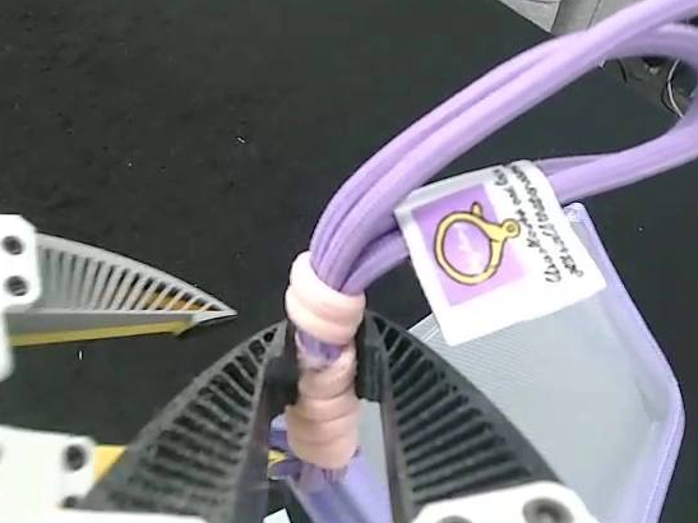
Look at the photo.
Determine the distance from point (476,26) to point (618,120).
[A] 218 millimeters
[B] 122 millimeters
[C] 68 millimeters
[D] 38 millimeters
B
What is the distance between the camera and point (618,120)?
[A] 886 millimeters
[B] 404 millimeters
B
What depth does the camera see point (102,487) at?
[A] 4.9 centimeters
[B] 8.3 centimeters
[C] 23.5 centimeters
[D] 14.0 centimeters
B
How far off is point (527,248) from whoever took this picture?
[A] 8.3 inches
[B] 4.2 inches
B
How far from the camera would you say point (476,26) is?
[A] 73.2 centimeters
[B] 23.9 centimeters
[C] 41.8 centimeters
C
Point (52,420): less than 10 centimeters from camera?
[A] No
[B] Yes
A
